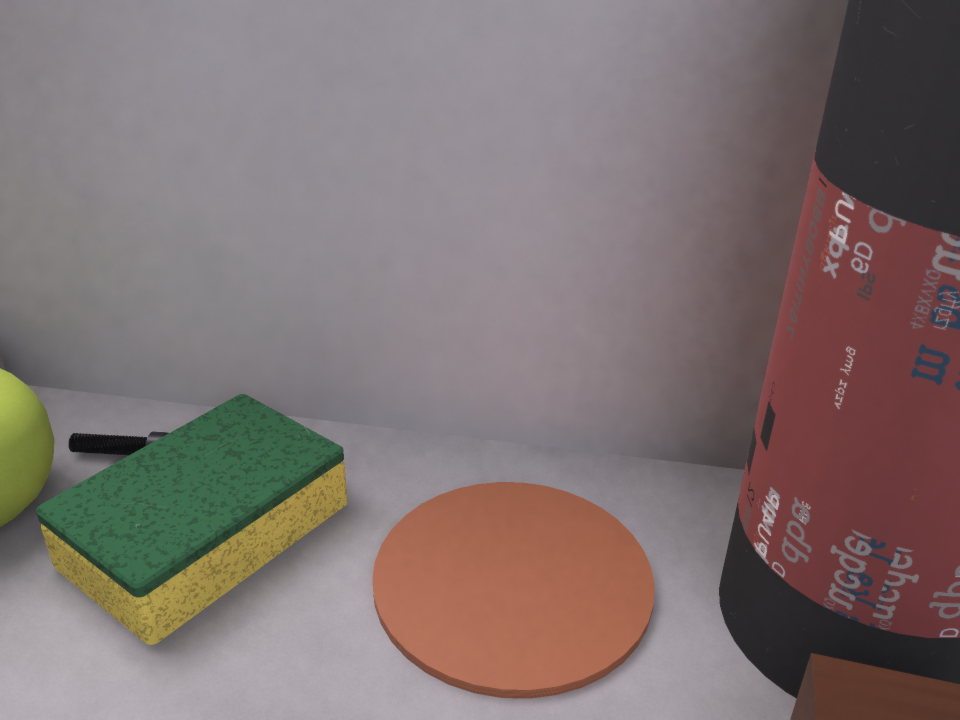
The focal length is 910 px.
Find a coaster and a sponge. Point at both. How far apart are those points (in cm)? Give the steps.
Coaster: at (513, 590), depth: about 31.0 cm
Sponge: at (193, 514), depth: about 30.3 cm
Gap in the image plane: about 11.0 cm
Depth gap = 31.0 - 30.3 = 0.7 cm
Distance = sqrt(gap in the image plane^2 + depth gap^2) = sqrt(11.0^2 + 0.7^2) = 11.0 cm
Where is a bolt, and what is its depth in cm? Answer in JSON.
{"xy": [110, 443], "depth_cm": 36.6}
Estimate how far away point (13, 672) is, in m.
0.28
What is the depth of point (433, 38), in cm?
30.3
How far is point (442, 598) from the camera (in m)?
0.31
